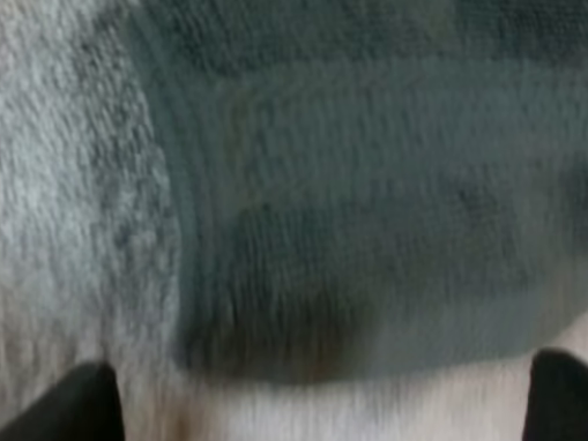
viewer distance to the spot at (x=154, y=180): 14.2cm
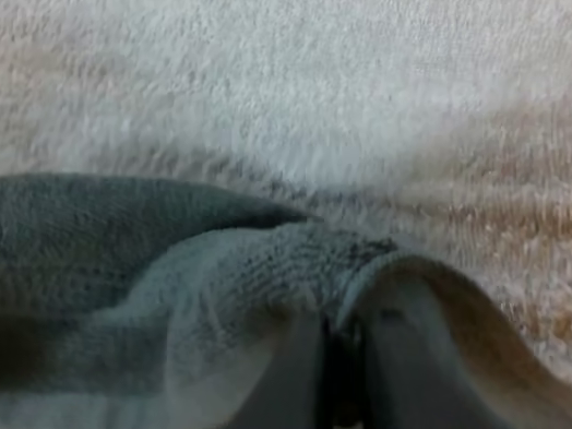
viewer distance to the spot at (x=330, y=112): 31.6cm
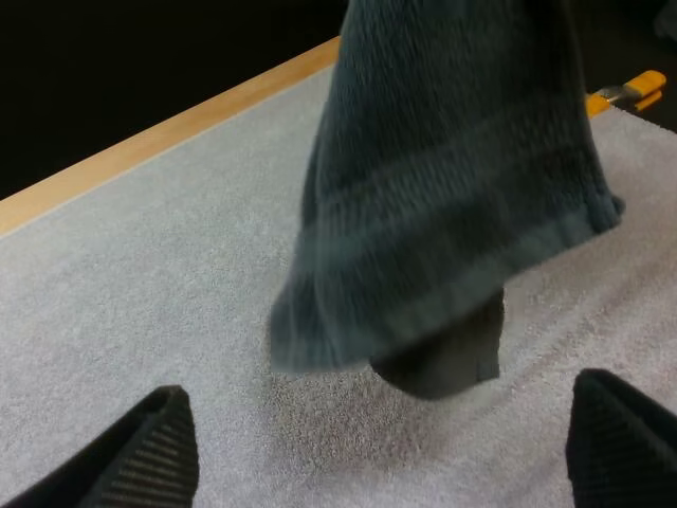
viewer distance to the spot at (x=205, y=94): 82.0cm
